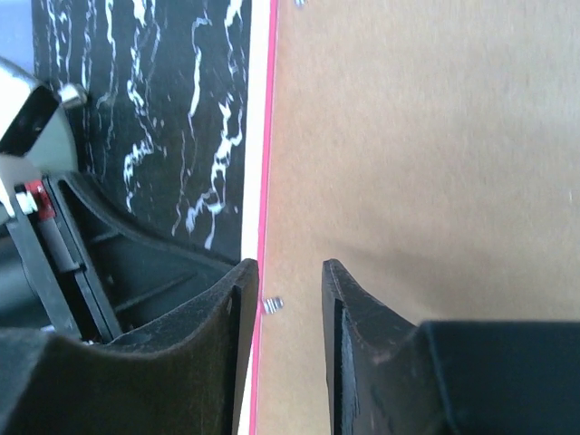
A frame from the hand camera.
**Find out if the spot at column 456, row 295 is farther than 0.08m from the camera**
Yes.

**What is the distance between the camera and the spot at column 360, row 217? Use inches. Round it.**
The camera is 8in from the spot at column 360, row 217.

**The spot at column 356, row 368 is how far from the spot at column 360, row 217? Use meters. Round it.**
Just about 0.14m.

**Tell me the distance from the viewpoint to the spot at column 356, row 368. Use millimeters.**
Close to 71mm.

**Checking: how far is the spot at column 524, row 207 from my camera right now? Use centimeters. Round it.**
Looks like 15cm.

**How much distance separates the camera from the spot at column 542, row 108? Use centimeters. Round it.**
Maybe 15cm.

